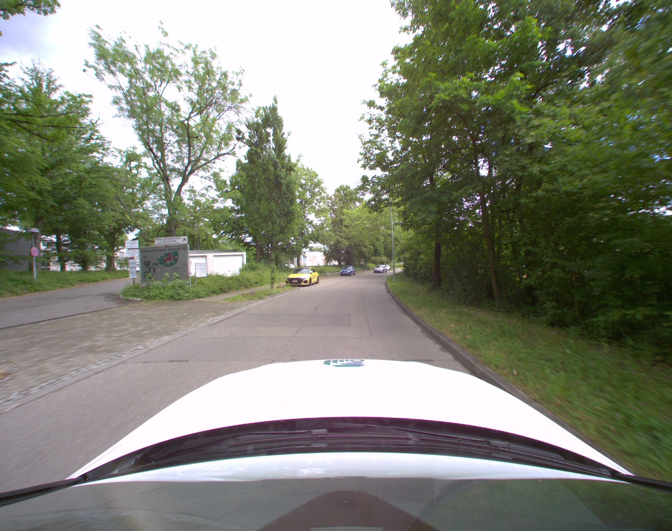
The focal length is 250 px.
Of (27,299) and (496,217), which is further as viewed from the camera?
(27,299)

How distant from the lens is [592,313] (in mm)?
4726

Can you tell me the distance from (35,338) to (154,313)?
120 inches

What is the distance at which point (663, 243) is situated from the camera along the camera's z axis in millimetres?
3356

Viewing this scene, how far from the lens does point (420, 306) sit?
320 inches

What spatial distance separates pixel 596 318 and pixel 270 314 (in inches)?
300

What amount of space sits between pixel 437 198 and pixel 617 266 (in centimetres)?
407

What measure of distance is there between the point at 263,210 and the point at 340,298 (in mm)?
6573

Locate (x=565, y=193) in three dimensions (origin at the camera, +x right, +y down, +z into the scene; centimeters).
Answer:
(398, -123, 446)

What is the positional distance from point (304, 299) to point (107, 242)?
35.8 metres

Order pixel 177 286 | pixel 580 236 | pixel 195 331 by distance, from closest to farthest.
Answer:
pixel 580 236 < pixel 195 331 < pixel 177 286

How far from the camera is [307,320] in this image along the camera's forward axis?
281 inches

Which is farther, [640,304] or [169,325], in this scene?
[169,325]

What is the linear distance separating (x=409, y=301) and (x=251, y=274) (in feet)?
48.6

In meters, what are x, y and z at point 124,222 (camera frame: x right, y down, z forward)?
(-24.50, -4.65, 28.52)

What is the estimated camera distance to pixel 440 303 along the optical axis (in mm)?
8449

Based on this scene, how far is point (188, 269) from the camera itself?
41.7 feet

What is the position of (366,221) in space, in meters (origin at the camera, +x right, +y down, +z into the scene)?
(3.21, -5.29, 31.39)

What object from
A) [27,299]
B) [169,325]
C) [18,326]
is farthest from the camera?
[27,299]

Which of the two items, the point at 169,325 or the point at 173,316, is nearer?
the point at 169,325

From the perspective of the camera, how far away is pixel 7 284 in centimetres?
1534

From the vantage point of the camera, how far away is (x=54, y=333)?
20.3 feet

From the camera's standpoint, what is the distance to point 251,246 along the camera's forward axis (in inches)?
1315
